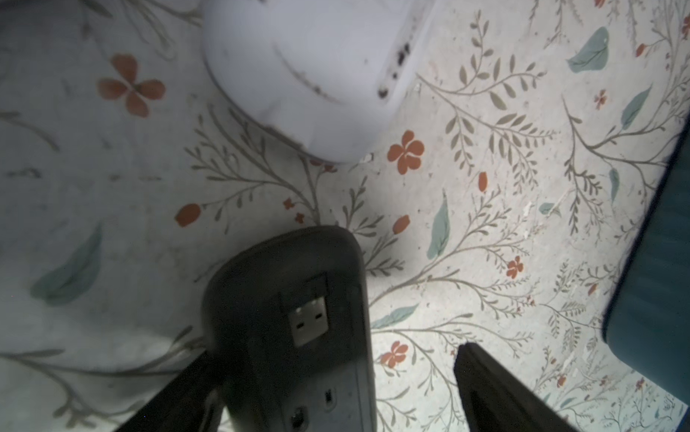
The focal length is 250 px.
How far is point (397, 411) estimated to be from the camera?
5.69 inches

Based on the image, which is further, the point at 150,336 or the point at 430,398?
the point at 430,398

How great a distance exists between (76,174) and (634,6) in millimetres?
256

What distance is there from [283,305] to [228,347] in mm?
19

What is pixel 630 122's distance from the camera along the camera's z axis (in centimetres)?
16.2

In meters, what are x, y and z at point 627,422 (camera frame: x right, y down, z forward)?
(0.338, 0.231, 0.310)

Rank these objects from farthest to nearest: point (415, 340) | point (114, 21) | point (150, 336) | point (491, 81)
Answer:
point (415, 340) > point (491, 81) > point (150, 336) > point (114, 21)

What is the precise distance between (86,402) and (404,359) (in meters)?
0.130

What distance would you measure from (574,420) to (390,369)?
0.832 ft

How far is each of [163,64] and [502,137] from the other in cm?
13.8

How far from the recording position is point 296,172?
8.9 centimetres

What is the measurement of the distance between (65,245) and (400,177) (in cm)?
11.1

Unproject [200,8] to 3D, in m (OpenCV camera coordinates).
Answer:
(-0.040, -0.054, 0.068)

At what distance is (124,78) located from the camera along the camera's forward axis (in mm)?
66

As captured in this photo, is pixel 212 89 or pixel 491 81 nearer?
pixel 212 89

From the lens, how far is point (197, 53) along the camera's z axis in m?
0.070

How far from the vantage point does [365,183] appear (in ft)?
0.332

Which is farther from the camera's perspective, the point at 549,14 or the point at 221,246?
the point at 549,14

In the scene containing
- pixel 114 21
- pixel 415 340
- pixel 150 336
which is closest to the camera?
pixel 114 21

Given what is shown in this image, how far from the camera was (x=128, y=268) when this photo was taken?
0.251 ft

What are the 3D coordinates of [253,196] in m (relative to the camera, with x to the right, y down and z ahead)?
(-0.031, -0.006, 0.086)

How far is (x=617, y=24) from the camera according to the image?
13.5cm

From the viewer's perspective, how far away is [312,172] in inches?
3.60
